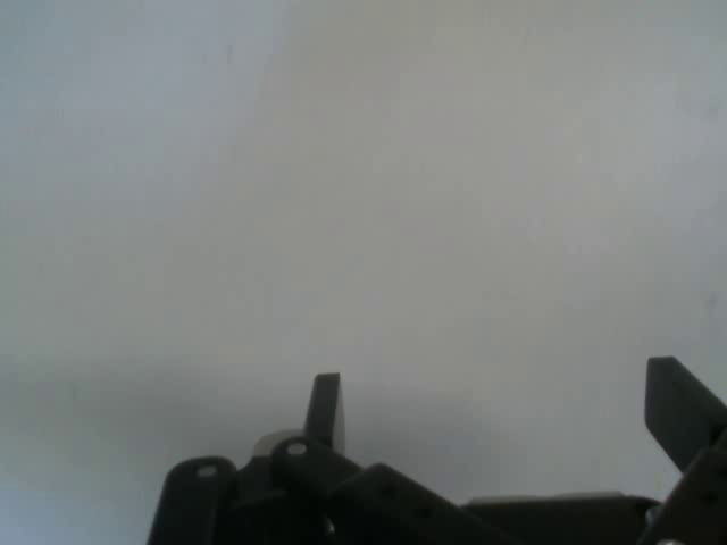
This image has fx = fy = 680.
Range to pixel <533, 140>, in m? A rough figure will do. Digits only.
0.35
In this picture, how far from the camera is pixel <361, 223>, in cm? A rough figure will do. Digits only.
36
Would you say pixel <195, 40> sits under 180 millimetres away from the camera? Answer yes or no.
No
